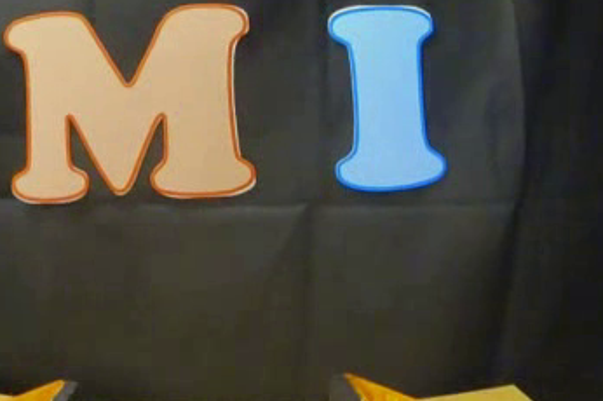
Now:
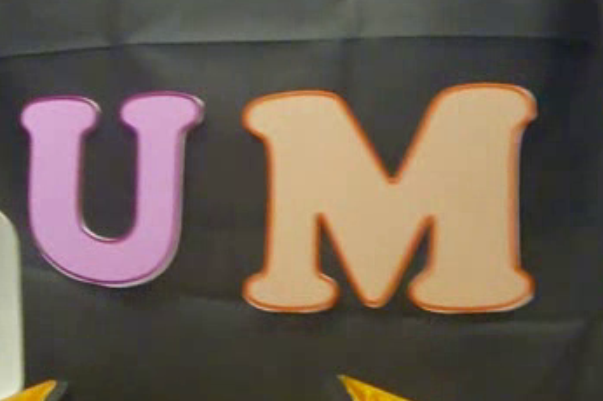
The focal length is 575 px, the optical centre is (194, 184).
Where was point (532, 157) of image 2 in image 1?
[248, 65]
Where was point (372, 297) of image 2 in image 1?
[118, 186]
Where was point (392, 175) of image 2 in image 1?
[128, 80]
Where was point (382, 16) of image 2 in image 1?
out of view
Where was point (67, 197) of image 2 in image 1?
out of view
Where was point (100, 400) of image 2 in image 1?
out of view
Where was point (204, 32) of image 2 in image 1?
out of view
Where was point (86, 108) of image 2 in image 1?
out of view
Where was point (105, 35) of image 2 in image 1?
out of view
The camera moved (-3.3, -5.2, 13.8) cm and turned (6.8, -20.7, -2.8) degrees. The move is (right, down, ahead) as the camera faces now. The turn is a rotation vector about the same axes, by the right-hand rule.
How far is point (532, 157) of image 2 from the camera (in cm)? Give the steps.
Match in image 1: (248, 65)
Lens distortion: too large to triangulate
Estimated depth ≈ 56.3 cm
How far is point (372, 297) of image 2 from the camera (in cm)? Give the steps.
Match in image 1: (118, 186)
Lens distortion: too large to triangulate
Estimated depth ≈ 61.4 cm
